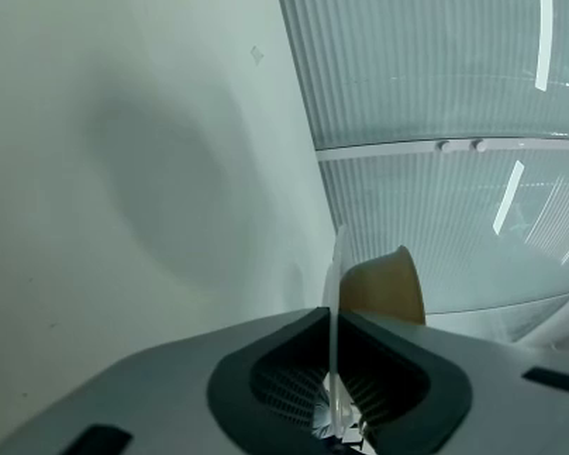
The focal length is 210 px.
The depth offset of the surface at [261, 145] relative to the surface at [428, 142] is -16.8 centimeters.
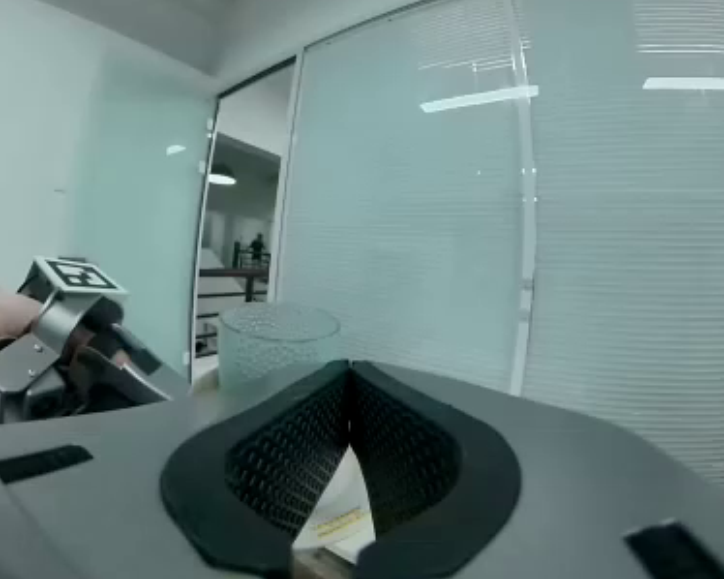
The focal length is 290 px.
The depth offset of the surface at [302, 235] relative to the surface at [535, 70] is 62.1 centimeters.
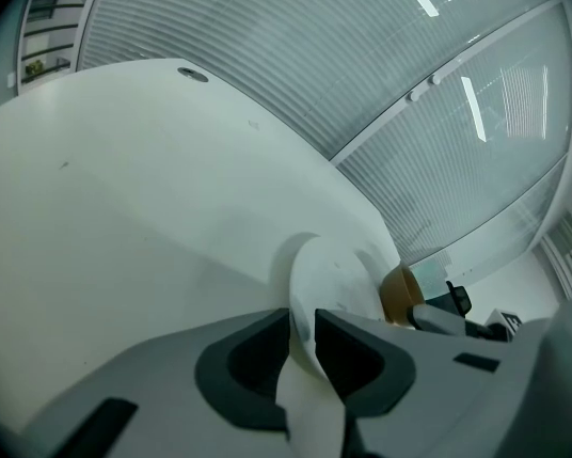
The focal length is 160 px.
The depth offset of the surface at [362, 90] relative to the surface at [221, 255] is 26.0 centimeters.
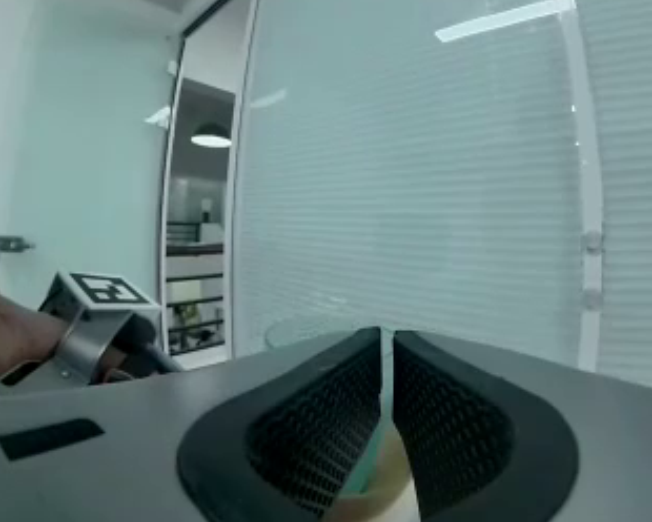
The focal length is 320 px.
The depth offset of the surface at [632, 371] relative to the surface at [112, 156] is -132.2 centimeters.
